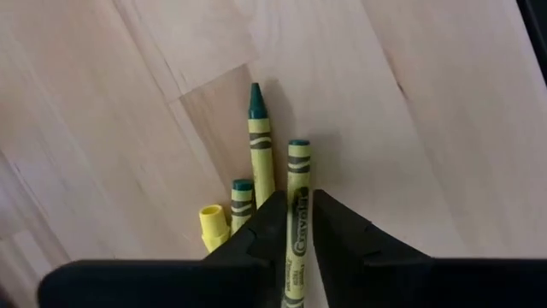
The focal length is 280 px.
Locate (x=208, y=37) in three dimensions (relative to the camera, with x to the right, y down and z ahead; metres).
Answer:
(-0.027, -0.047, 0.109)

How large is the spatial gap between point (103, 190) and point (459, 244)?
0.16 metres

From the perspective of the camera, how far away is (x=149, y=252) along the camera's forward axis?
126 millimetres

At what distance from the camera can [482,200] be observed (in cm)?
11.4

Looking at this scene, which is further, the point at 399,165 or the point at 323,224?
the point at 399,165

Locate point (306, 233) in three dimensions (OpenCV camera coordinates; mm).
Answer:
(13, 33, 119)

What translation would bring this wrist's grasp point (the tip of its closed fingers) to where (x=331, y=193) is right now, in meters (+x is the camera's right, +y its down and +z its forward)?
(0.014, -0.003, 0.007)

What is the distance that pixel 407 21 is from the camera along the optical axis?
10.4 centimetres

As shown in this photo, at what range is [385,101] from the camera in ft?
0.36

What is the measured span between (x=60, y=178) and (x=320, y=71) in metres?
0.12

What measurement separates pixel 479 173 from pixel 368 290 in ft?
0.29

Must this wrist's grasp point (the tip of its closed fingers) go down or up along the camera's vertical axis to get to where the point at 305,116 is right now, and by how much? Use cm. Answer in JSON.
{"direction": "up", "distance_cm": 3.5}

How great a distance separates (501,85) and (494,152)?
2.7 cm

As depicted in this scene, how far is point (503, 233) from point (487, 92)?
60mm

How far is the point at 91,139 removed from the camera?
0.389ft

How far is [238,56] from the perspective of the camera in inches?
4.32

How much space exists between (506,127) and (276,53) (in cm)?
9.6

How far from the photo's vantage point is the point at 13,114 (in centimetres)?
11.8

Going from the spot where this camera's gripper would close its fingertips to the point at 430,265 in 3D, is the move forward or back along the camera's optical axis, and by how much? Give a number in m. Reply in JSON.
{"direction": "back", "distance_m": 0.071}

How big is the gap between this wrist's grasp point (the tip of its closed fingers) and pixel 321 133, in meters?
0.03

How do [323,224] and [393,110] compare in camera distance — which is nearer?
[323,224]

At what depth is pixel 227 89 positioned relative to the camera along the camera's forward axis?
112 mm

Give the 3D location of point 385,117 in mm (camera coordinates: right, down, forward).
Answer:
(44, -16, 111)

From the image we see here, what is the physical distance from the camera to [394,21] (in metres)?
0.10
